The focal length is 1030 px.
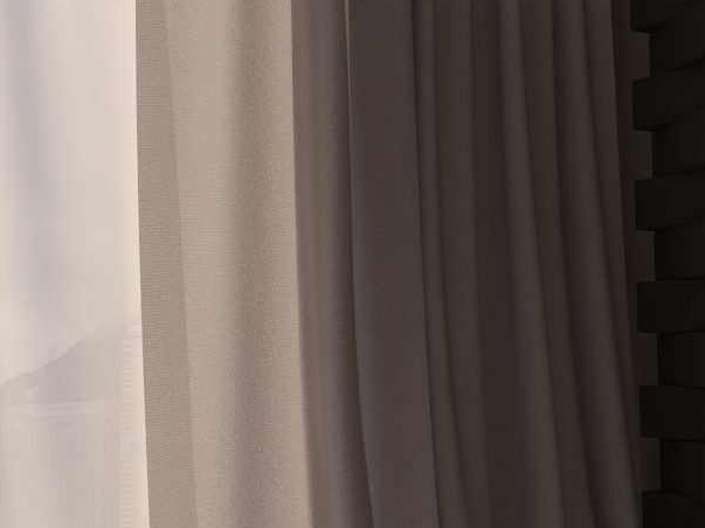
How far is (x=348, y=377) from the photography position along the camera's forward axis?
159cm

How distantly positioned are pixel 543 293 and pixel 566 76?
1.58 ft

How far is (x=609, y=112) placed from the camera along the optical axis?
2.05m

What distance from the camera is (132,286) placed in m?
1.57

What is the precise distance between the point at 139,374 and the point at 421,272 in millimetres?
486

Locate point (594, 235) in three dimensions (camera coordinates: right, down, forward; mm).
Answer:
(466, -55, 1948)

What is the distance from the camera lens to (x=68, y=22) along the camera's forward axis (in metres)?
1.52

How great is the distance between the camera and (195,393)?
1581 mm

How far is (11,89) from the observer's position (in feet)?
4.97

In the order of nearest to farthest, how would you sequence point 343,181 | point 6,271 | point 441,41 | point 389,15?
point 6,271
point 343,181
point 389,15
point 441,41

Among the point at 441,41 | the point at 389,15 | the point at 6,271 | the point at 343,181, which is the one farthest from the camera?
the point at 441,41

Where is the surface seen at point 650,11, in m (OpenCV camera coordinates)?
(0.58, -0.49, 1.95)

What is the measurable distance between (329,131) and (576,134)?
0.59 meters

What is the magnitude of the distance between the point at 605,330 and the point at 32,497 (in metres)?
1.03

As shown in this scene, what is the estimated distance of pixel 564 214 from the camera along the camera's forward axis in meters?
2.01

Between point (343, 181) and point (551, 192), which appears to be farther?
point (551, 192)

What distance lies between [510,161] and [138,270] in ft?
2.28

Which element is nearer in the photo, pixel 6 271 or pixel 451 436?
pixel 6 271

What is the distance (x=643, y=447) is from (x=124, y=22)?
1.27 m

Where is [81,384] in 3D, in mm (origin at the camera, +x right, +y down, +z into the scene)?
(-383, 172, 1515)

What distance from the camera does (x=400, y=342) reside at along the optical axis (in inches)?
67.2

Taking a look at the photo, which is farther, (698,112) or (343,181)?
(698,112)

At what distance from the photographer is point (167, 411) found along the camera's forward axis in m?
1.56
